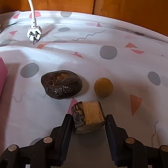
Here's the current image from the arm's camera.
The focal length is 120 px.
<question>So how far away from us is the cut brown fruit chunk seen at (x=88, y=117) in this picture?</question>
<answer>0.104 m.</answer>
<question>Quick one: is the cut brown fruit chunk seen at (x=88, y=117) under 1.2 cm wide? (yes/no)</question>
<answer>No.</answer>
